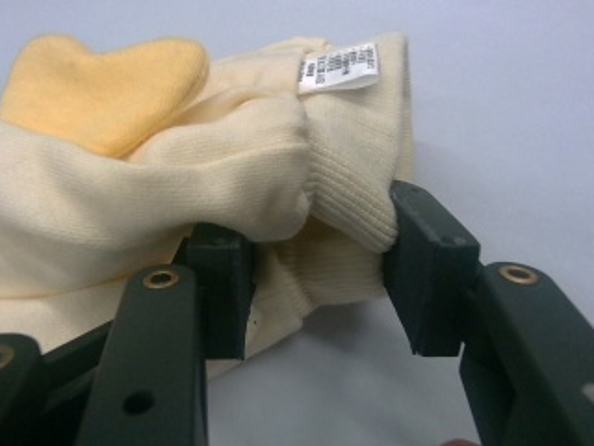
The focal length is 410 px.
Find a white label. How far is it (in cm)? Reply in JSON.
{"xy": [340, 67], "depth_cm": 10.9}
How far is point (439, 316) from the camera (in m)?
0.079
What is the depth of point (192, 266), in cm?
7.8
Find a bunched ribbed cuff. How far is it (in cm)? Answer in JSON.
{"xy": [349, 177], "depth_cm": 8.8}
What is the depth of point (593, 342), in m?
0.057
